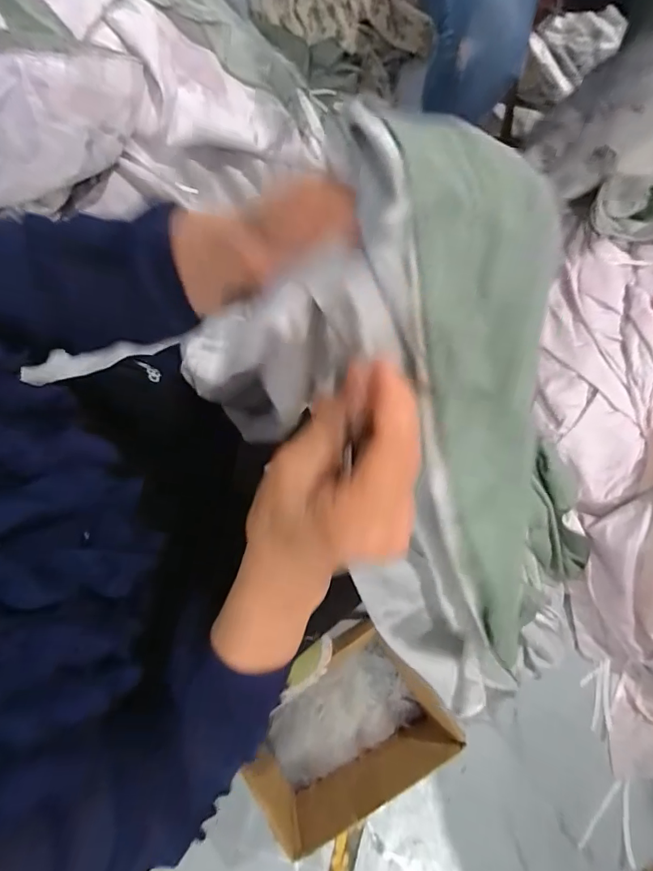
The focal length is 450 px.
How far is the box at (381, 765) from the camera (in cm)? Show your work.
Edges: (253, 798), (423, 680)
Actual span ≈ 34.1 cm
Span in pixels = √((423 - 253)² + (798 - 680)²) = 207 px
Distance from the camera = focal length × actual span / span in pixels = 450 × 34.1 / 207 = 74.1 cm
